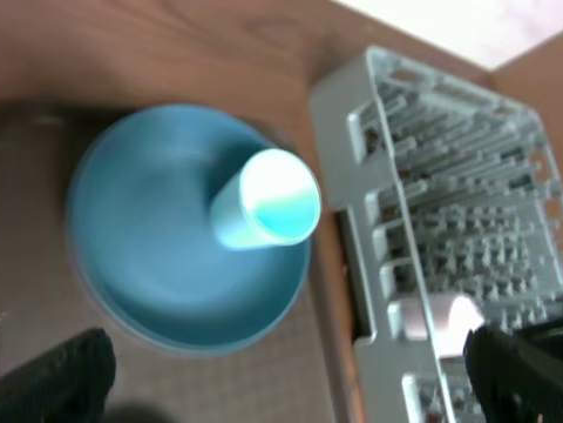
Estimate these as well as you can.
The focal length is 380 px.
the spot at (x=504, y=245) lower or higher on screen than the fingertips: Higher
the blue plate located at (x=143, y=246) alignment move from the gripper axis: Left 11.7 cm; down 9.1 cm
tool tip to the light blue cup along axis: 25.2 cm
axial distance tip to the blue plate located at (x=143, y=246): 19.8 cm
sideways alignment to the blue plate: Left 11.7 cm
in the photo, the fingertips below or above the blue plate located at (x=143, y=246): Below
